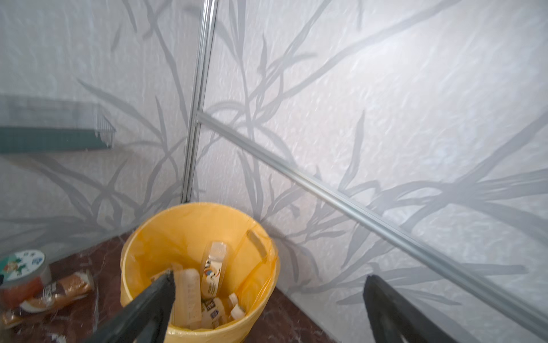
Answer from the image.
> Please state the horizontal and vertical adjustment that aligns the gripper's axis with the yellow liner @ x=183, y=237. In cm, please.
left: 19.4 cm, down: 24.9 cm
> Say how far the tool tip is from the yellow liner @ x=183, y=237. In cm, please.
42.7 cm
